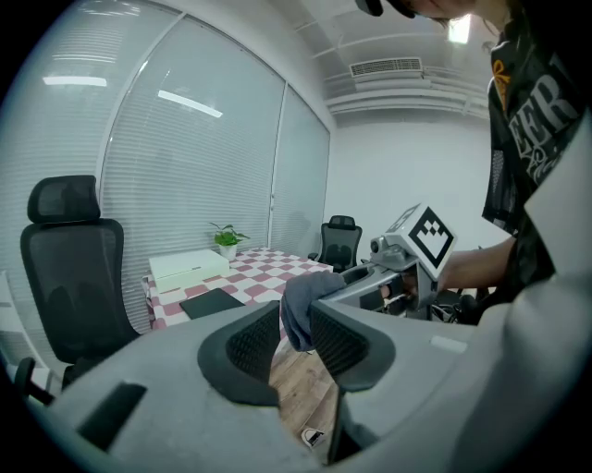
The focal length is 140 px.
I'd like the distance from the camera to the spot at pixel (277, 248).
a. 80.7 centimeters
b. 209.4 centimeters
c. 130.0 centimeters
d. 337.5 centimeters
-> c. 130.0 centimeters
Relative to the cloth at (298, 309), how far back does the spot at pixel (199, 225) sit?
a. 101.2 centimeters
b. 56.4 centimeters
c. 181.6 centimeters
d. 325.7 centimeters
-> b. 56.4 centimeters
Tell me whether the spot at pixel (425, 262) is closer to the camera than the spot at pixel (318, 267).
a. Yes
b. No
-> a. Yes
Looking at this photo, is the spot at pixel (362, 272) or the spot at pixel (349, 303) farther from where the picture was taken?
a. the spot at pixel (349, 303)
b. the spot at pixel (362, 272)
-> b. the spot at pixel (362, 272)
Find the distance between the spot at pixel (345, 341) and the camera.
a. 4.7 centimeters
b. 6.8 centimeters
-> b. 6.8 centimeters
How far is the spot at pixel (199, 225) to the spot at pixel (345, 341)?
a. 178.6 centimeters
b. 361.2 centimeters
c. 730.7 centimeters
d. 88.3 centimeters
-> d. 88.3 centimeters
